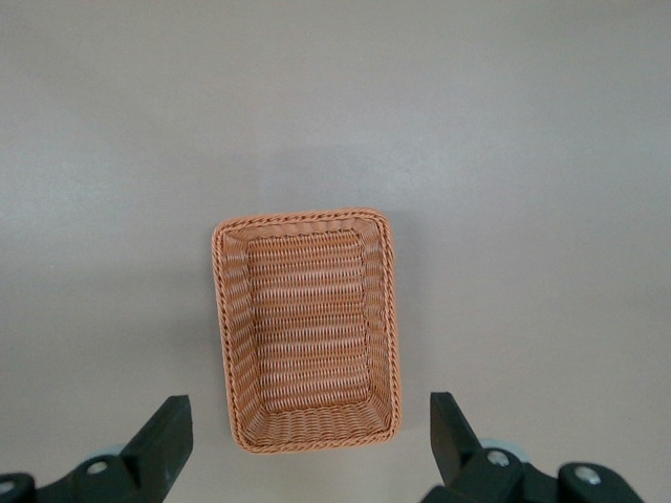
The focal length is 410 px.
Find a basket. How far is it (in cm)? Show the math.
Pixel: (304, 280)
Edges: (299, 213), (318, 448)
Size in the image = √((318 - 299)² + (448 - 213)²) = 236 px
True size ≈ 33.8 cm
Depth = focal length × true size / size in the image = 410 × 33.8 / 236 = 58.7 cm
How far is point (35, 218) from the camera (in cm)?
60.0
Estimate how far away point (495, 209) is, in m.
0.610
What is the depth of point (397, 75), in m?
0.587
